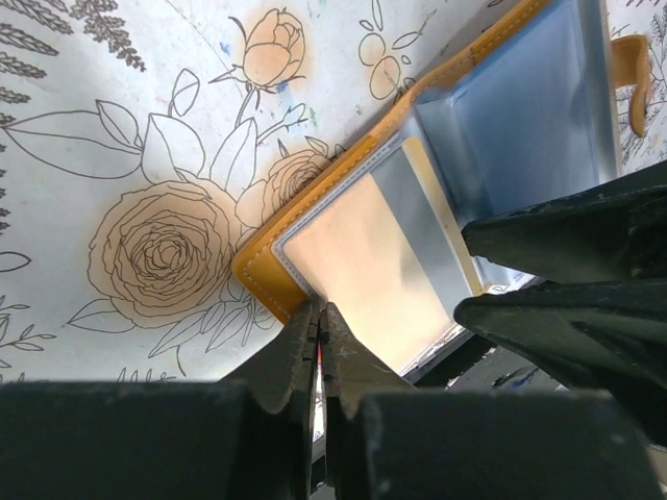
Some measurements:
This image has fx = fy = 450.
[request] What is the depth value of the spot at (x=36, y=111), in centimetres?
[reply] roughly 8 centimetres
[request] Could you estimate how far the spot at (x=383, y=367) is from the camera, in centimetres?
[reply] roughly 9 centimetres
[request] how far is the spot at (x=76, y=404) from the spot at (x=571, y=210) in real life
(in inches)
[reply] roughly 6 inches
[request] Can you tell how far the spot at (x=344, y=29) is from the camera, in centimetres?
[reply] roughly 12 centimetres
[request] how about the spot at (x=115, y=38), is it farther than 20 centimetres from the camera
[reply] no
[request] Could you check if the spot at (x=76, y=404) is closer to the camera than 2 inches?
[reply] yes
